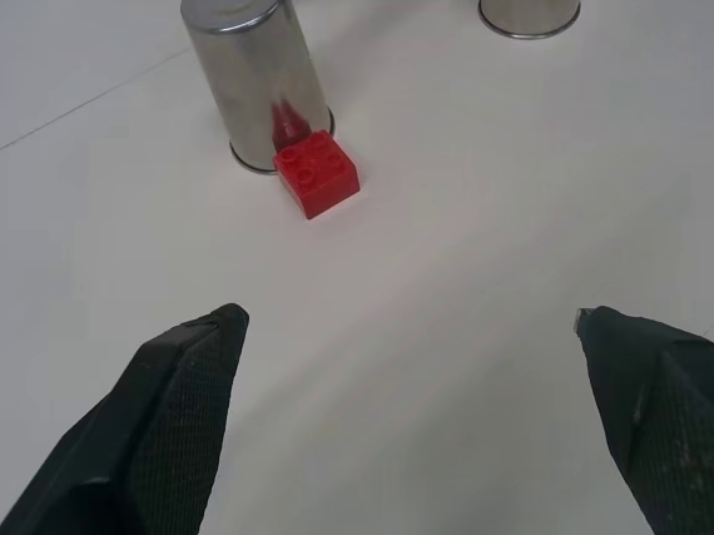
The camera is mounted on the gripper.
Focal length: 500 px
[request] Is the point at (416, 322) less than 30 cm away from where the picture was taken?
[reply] yes
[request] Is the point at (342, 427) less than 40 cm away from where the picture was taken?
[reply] yes
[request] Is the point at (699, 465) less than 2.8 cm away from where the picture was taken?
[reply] no
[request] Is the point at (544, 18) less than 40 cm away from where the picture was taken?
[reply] yes
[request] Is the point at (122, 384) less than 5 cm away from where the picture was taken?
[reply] no
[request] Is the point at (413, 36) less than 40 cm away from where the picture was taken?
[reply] yes
